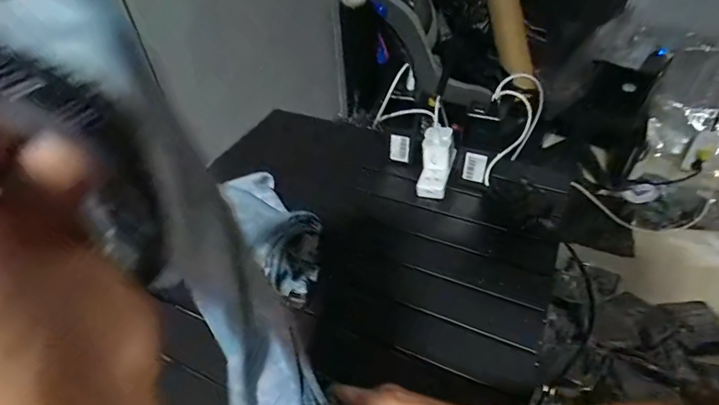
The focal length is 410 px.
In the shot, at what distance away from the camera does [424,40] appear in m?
1.213

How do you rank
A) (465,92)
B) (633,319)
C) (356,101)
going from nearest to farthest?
1. (633,319)
2. (465,92)
3. (356,101)

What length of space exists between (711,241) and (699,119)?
39.2 centimetres

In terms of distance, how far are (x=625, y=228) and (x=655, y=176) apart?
0.276 meters

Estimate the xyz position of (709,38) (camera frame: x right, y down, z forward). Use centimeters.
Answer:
(96.7, -45.3, 113.4)

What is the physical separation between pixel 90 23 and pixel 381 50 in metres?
0.830

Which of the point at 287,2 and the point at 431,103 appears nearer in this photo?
the point at 287,2

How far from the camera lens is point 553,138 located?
139.7 cm

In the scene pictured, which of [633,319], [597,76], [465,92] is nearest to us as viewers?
[633,319]

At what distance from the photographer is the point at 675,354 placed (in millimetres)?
866

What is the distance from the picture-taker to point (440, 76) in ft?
3.960

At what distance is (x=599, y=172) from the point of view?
129.0 centimetres

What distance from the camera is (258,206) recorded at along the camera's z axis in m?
0.613

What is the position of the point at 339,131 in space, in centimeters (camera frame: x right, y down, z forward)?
(-3.7, -13.2, 75.9)

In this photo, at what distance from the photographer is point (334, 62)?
126.1 centimetres

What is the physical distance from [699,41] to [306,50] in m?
1.108

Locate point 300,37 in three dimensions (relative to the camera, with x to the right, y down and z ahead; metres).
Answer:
(-0.173, -0.485, 1.210)

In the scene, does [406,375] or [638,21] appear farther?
[638,21]

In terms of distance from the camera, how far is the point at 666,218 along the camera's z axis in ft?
3.754

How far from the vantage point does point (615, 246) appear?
1.121 meters

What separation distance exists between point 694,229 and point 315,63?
1168 mm

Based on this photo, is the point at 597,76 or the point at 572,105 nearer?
the point at 597,76

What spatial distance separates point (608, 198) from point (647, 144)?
0.279 metres
